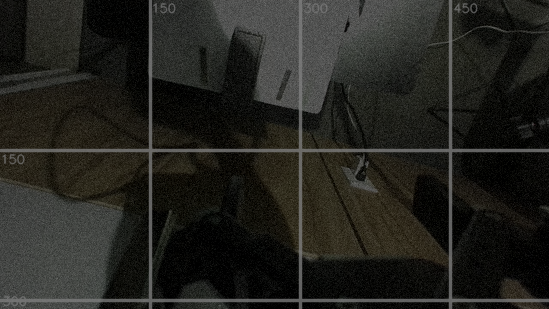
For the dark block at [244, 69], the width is 4.9 cm.
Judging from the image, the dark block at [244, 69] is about 12.2 cm long.
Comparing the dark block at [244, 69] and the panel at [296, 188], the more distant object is the panel.
